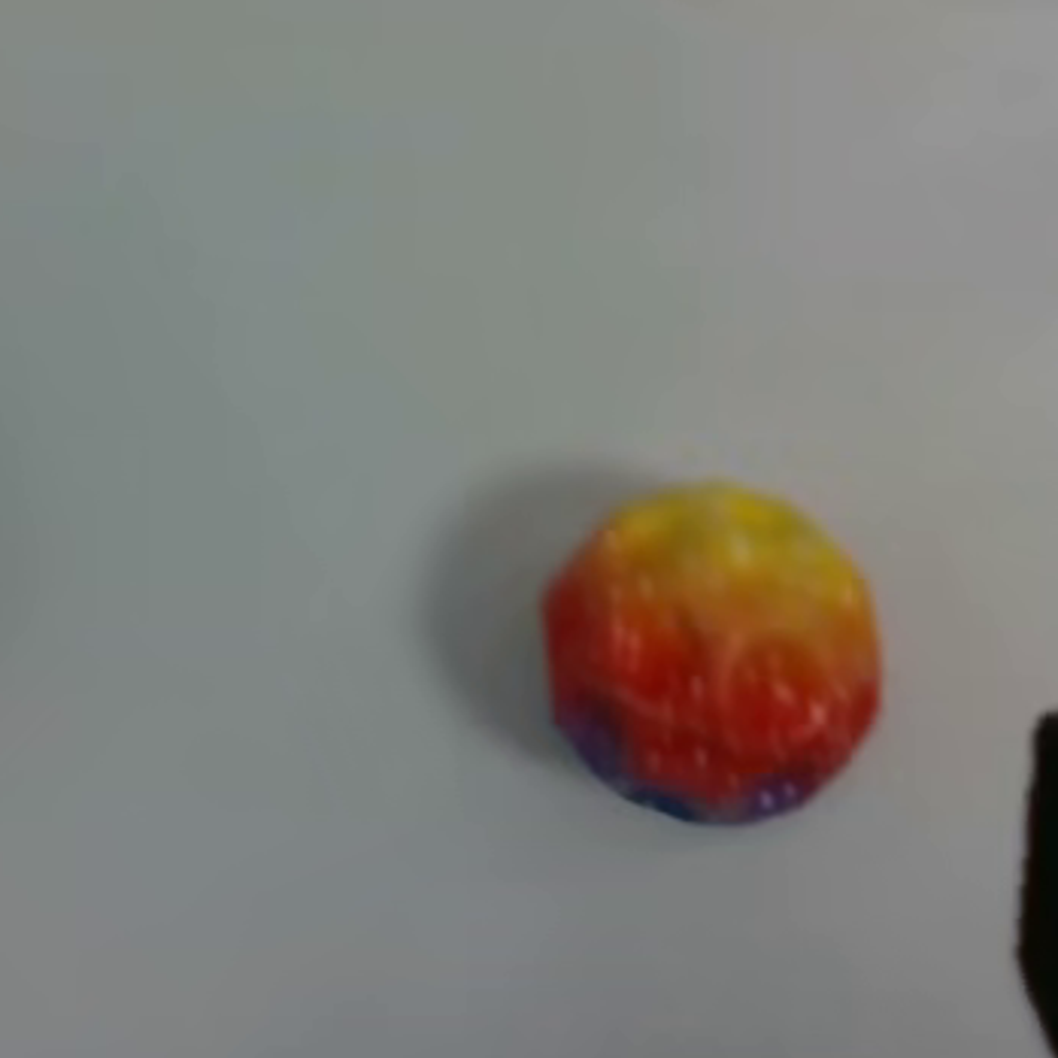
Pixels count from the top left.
the ball breadth (millimeters):
66
viewer distance to the ball (millimeters):
356
